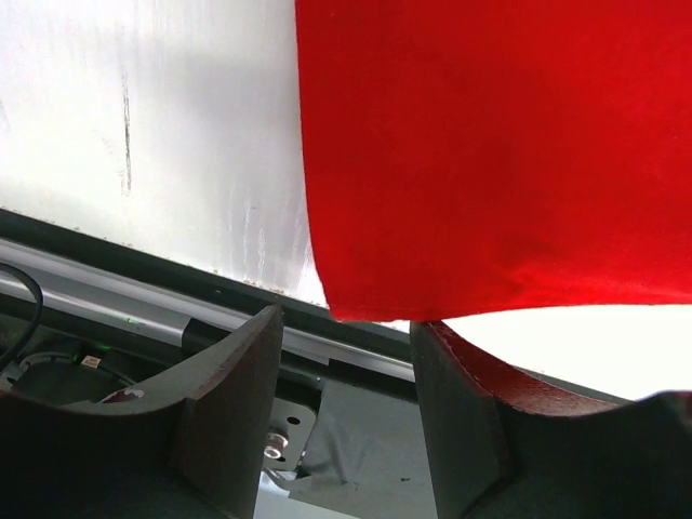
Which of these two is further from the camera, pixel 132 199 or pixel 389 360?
pixel 389 360

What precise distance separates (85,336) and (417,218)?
6.06 inches

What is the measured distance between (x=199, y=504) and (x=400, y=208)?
84mm

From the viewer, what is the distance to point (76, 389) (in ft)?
0.548

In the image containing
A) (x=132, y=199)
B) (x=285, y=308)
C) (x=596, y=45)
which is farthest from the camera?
(x=285, y=308)

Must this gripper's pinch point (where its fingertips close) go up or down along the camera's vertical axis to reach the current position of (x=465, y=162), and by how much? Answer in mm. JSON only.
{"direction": "up", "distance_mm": 44}

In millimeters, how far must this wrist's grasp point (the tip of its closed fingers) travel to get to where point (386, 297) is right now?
20

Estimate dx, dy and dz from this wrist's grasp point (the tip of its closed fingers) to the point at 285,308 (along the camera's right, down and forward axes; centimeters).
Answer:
(-2.3, 0.0, 2.1)

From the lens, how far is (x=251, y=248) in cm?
14.7

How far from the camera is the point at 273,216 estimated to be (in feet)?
0.449

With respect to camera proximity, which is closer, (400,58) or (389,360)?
(400,58)

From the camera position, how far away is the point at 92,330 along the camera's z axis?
0.605 feet

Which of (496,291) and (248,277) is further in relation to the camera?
(248,277)

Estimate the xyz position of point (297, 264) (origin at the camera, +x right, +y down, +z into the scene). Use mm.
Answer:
(-17, -1, 147)

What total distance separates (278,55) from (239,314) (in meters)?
0.107

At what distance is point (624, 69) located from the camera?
9.0cm

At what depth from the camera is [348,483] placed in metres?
0.237

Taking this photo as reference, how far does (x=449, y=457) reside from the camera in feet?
0.300

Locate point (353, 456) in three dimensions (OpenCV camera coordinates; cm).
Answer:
(0.2, 9.8, 21.8)

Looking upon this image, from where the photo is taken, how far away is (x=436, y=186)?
114 millimetres

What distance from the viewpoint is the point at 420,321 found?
137 mm

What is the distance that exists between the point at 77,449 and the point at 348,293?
0.101 metres

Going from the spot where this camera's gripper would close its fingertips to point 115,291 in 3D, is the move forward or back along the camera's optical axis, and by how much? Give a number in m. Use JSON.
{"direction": "forward", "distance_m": 0.029}

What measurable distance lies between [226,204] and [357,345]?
3.14 inches

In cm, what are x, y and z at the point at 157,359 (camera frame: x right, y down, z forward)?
(-8.5, 4.2, 18.9)

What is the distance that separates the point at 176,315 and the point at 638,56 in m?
0.178

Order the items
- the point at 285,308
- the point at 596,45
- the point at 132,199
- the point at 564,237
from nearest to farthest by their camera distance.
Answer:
the point at 596,45
the point at 564,237
the point at 132,199
the point at 285,308
